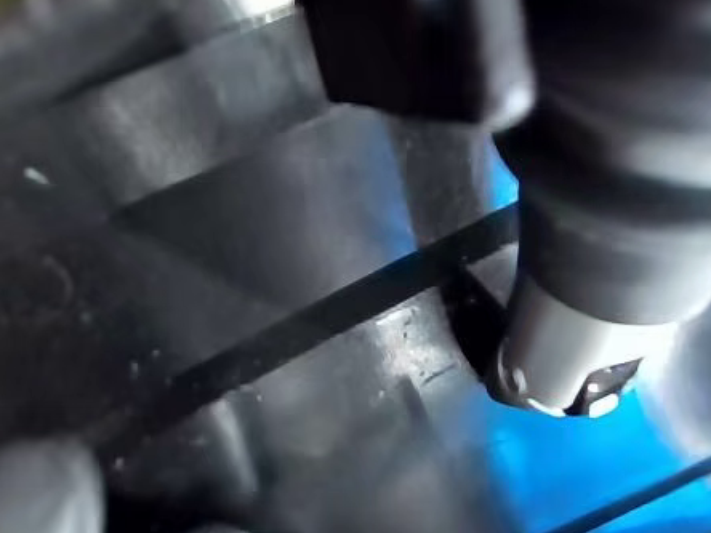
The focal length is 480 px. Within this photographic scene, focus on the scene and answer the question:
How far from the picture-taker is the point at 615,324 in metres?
0.073

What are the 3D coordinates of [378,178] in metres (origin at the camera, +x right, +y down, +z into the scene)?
(0.005, -0.018, 0.101)

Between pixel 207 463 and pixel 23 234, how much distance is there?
0.061m

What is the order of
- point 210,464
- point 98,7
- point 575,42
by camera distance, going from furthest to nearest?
1. point 210,464
2. point 98,7
3. point 575,42

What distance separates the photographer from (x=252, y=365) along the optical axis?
113 mm

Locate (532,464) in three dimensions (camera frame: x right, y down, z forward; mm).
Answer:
(50, 57, 131)

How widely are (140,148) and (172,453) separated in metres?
0.068

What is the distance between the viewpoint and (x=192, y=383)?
114 millimetres

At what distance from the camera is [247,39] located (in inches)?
3.33

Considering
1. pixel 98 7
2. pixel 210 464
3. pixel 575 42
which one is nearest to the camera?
pixel 575 42

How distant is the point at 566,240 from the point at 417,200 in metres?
0.045

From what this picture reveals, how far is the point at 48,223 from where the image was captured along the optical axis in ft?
0.324

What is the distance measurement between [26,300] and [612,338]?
11.0cm

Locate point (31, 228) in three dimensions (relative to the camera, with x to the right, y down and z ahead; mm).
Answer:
(-59, -7, 98)

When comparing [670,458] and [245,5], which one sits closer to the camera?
[245,5]

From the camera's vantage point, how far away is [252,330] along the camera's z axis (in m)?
0.112

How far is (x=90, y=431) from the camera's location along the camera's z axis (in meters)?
0.115

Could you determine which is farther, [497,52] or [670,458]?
[670,458]

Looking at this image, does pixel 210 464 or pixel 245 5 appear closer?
pixel 245 5

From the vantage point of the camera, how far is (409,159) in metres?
0.100

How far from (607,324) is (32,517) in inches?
3.60

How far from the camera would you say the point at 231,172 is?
9.8cm
